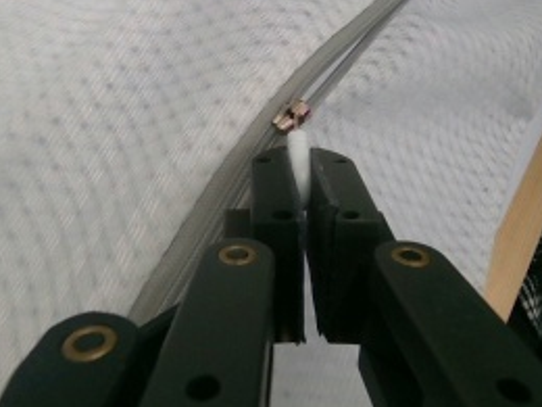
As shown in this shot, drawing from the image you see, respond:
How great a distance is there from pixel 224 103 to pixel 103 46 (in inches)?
1.87

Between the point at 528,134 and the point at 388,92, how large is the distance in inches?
3.38

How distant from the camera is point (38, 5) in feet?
0.504

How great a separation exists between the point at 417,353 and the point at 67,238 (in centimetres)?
10.4

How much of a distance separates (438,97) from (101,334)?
185mm

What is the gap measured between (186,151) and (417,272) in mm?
97

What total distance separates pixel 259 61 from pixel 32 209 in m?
0.089

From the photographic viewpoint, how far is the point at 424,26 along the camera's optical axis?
8.14 inches

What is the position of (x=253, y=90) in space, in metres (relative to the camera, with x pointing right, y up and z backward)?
(-0.006, 0.039, -0.155)

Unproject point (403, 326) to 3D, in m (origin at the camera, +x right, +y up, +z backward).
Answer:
(0.018, -0.017, -0.062)

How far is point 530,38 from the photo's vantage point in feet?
0.777

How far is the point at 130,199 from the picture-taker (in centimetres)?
14.0

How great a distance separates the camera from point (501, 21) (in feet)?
0.770

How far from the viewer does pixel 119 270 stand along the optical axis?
13.0cm

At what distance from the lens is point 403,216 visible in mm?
177

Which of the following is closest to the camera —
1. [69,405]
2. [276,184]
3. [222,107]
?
[69,405]

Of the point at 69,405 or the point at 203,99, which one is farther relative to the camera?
the point at 203,99

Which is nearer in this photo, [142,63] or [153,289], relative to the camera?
[153,289]

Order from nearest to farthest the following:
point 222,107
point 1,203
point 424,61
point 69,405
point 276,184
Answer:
point 69,405
point 276,184
point 1,203
point 222,107
point 424,61

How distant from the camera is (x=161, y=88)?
156 millimetres

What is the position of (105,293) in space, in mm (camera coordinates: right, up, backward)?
(-46, -25, -126)

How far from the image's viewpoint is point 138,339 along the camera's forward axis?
0.062 metres

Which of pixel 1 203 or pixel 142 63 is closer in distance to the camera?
pixel 1 203
